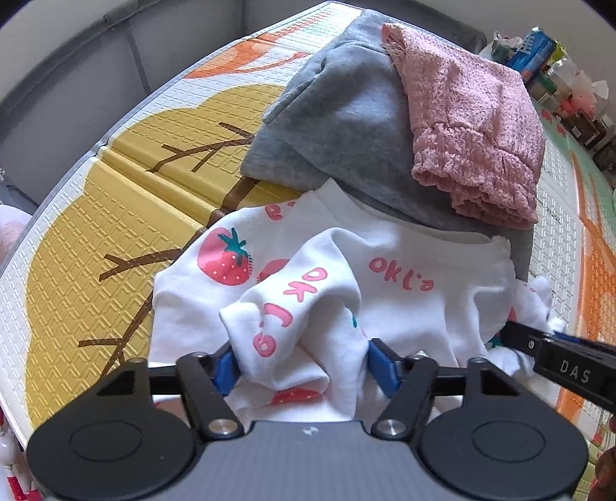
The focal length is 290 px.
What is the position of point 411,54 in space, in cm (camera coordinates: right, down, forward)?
(7.7, -16.1, 16.0)

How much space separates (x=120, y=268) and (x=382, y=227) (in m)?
0.203

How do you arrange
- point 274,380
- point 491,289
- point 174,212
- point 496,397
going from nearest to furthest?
point 496,397 < point 274,380 < point 491,289 < point 174,212

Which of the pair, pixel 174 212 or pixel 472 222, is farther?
pixel 174 212

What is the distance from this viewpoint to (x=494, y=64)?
194 millimetres

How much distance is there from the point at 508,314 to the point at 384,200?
12.7cm

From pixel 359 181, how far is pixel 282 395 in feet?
0.478

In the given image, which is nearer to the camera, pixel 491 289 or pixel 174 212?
pixel 491 289

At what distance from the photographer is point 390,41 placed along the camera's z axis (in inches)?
7.43

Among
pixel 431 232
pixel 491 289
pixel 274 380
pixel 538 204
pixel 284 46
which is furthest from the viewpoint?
pixel 284 46

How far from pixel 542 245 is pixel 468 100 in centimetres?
18.2

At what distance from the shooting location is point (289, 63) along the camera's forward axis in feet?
1.036

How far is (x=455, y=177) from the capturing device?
6.02 inches

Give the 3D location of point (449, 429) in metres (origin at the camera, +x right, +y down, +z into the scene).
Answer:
(0.033, 0.037, 0.053)

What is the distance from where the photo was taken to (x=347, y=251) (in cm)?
17.7

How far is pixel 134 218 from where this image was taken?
0.214 meters

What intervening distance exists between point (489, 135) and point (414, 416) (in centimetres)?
18.4

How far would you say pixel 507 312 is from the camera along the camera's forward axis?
0.554ft

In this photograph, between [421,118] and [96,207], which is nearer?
[421,118]

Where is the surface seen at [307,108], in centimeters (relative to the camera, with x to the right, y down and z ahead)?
(0.0, -10.1, 16.1)

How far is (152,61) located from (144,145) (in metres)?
1.242

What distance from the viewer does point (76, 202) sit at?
0.730 feet

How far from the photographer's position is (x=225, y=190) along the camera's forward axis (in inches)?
8.76
